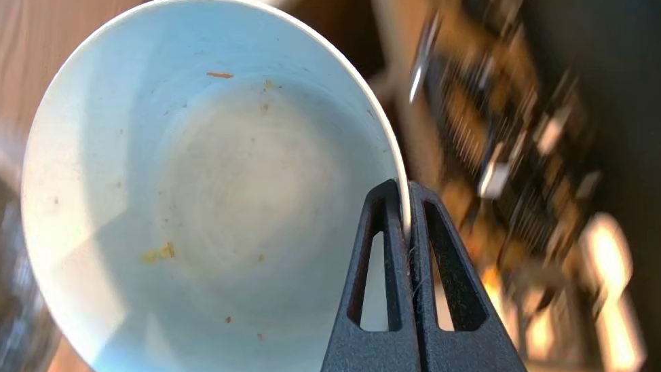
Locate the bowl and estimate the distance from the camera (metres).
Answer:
(203, 215), 0.184 metres

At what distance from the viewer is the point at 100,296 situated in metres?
0.157

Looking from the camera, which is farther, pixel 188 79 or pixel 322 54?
pixel 188 79

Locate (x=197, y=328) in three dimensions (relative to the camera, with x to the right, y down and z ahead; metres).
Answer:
(-0.051, 0.055, 0.171)

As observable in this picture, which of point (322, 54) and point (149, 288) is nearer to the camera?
point (322, 54)

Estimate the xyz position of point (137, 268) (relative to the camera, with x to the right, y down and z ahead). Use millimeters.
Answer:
(-73, 32, 171)

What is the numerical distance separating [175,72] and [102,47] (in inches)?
0.96

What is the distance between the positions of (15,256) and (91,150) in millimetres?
141

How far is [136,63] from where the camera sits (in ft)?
0.483

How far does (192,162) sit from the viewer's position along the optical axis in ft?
0.594

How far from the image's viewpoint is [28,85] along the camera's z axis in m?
0.623

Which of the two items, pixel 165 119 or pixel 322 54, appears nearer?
pixel 322 54

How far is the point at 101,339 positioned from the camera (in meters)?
0.148

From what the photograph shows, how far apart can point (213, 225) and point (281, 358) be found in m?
0.061

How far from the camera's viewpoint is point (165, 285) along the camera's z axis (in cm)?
17.5

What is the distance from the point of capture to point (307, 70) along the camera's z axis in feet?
0.476

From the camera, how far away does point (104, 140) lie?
0.161 meters

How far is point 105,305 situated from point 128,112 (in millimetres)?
68
